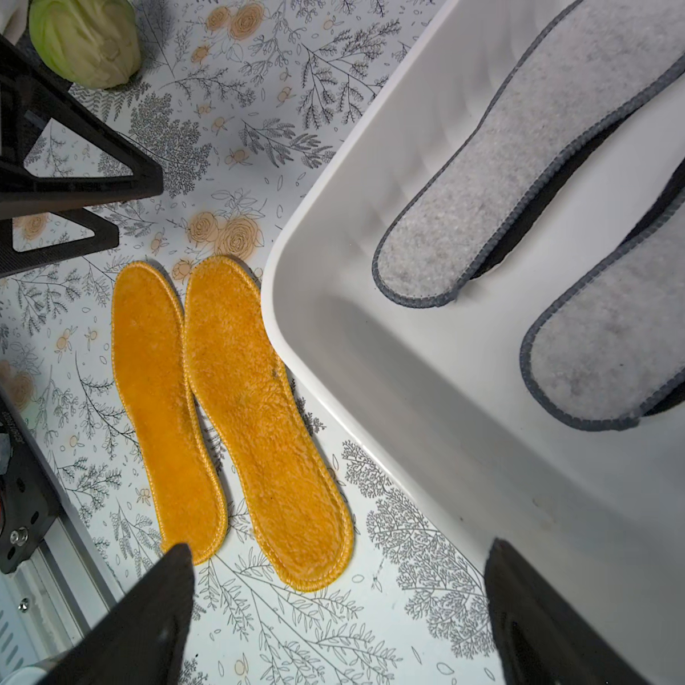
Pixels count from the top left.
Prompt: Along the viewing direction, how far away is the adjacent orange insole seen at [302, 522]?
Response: 23.9 cm

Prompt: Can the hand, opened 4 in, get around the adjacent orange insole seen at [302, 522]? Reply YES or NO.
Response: YES

